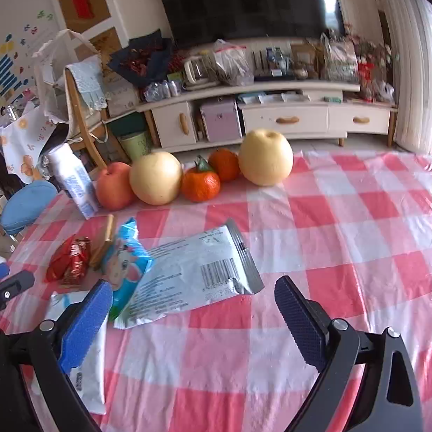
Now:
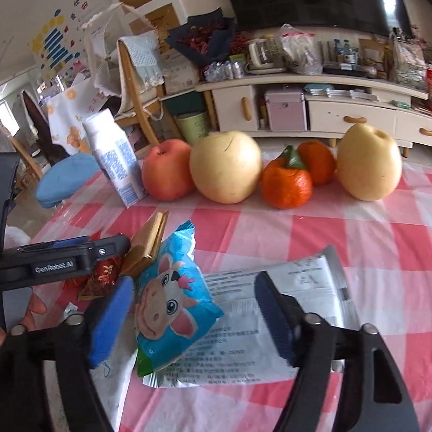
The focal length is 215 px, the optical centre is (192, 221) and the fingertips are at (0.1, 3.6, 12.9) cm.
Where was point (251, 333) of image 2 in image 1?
[177, 275]
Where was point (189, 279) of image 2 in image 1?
[133, 247]
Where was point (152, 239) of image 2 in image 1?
[109, 230]
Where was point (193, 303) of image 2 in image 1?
[136, 258]
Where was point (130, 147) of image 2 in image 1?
[85, 171]
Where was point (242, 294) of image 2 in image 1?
[170, 255]
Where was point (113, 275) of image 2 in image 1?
[83, 269]
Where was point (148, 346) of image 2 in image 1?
[114, 296]
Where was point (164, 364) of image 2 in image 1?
[125, 306]
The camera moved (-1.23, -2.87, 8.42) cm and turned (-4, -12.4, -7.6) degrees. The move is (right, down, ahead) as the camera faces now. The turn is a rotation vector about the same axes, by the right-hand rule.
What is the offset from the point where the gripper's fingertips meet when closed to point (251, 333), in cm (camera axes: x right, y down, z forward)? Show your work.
Match in image 1: (177, 275)
Lens distortion: too large to triangulate
Depth by eye: about 11.1 cm
Right of the camera: about 3.5 cm
Down from the camera: about 6.6 cm
Offset = (right, down, depth) - fingertips = (3.5, 6.6, 11.1) - (0.1, 3.6, 12.9) = (3.4, 3.0, -1.8) cm
Between the fingers? no
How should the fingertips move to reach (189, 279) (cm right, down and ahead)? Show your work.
Match in image 1: (133, 247)
Lens distortion: small
Corrected for the turn = (133, 247) rotated by (4, 12.4, 7.6) degrees = (179, 227)
Disparity in y = 227 - 279 = -52 px
Pixels from centre = 227 - 221 = 6 px
Depth = (focal length * move down - pixels from centre * move ahead) / disparity = (215 * (-2.87) - 6 * 8.42) / (-52) = (-617.05 - 50.52) / (-52) = -667.57 / (-52) = 12.8 cm
Right of the camera = (x - centre x) * depth / focal length = (189 - 192) * 12.8 / 215 = -0.2 cm
Down from the camera = (y - centre y) * depth / focal length = (279 - 221) * 12.8 / 215 = 3.5 cm
Offset = (right, down, depth) - fingertips = (-0.2, 3.5, 12.8) - (0.1, 3.6, 12.9) = (-0.3, -0.1, -0.1) cm
Between the fingers? yes
